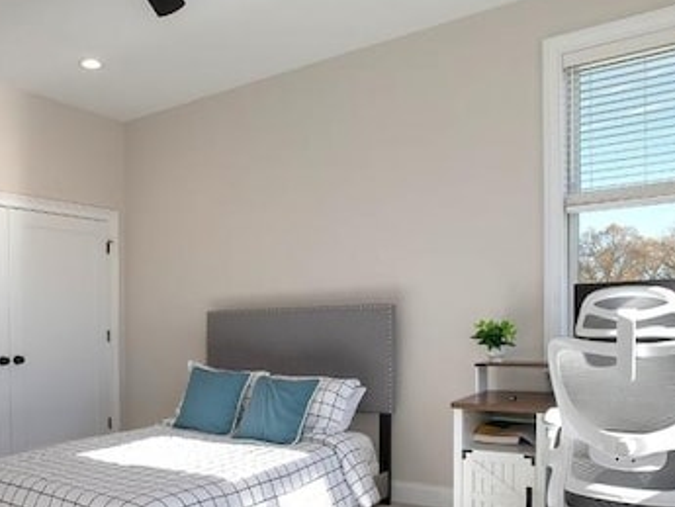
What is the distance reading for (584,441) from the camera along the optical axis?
2.41 m

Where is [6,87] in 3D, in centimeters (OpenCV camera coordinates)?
(-248, -125, 450)

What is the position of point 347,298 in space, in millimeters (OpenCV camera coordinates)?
(53, 313, 4260)

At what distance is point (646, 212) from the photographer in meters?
3.58

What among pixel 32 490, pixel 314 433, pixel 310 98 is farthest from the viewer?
pixel 310 98

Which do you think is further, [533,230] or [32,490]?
[533,230]

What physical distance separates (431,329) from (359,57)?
1.88m

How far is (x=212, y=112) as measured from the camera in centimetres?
498

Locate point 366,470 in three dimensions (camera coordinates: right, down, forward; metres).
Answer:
(0.17, 1.27, 3.57)

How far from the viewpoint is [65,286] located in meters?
4.77

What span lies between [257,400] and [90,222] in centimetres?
245

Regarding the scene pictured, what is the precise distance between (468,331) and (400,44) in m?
1.89

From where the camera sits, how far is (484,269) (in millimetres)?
3841

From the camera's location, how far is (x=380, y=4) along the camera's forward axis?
12.5ft

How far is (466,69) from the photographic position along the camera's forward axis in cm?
402

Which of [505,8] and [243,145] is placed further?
[243,145]

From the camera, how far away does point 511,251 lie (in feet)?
12.4

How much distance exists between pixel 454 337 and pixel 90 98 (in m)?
3.37

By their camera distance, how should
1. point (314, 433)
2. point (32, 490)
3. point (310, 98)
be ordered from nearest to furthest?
point (32, 490), point (314, 433), point (310, 98)

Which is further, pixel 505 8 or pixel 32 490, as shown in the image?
pixel 505 8

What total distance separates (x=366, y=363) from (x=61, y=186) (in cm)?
284

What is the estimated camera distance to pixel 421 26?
4127mm

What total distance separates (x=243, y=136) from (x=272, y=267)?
1047mm
